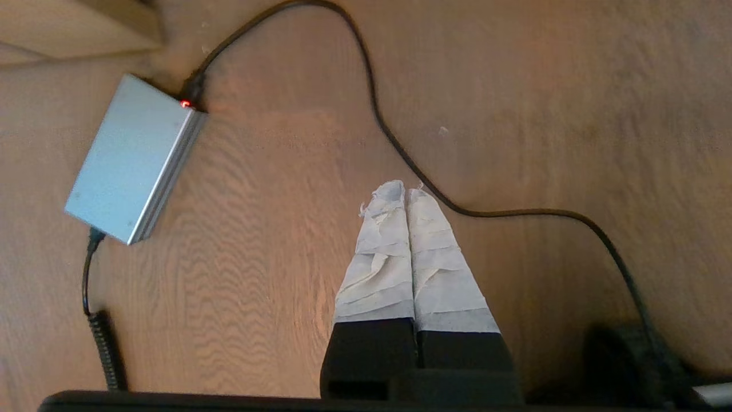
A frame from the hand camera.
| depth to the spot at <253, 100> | 0.55m |
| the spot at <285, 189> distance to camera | 0.57m |
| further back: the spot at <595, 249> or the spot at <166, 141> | the spot at <595, 249> |
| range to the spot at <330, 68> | 0.55m |
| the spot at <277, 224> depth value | 0.58m |
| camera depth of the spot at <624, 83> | 0.55m |
